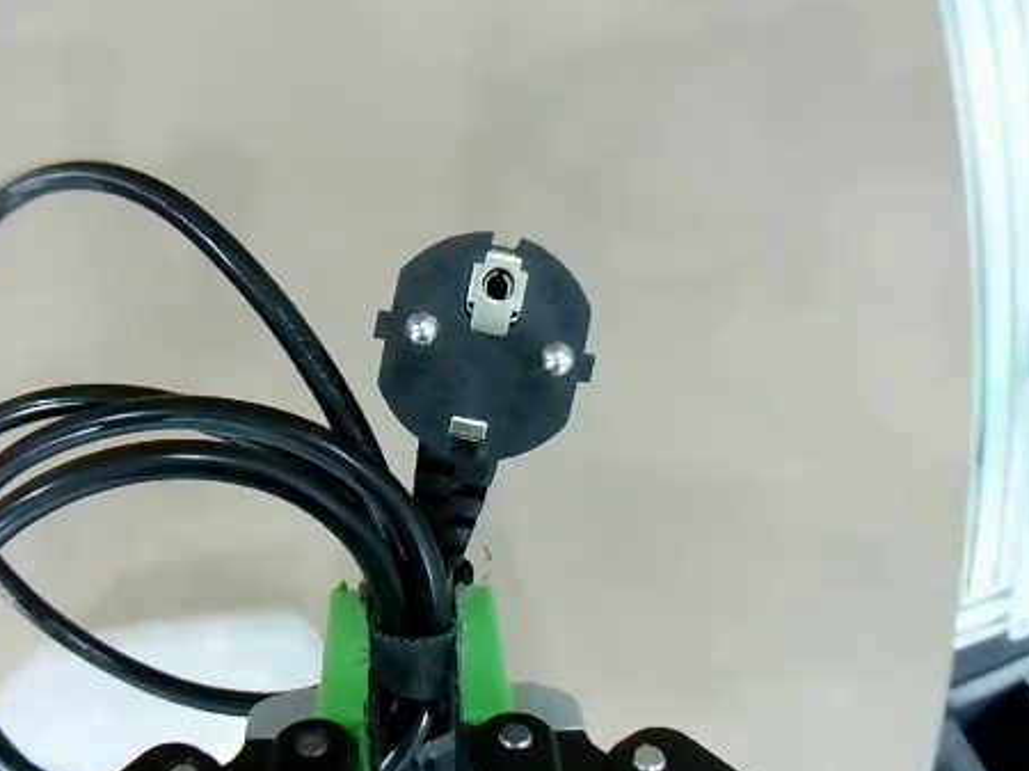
1. The round two-pin plug at [481, 337] less wide than 7 centimetres?
yes
2. What's the z-distance of the round two-pin plug at [481, 337] from the camera?
roughly 13.0 centimetres
3. What's the camera's distance to the coil at [179, 463]?
roughly 13.7 centimetres
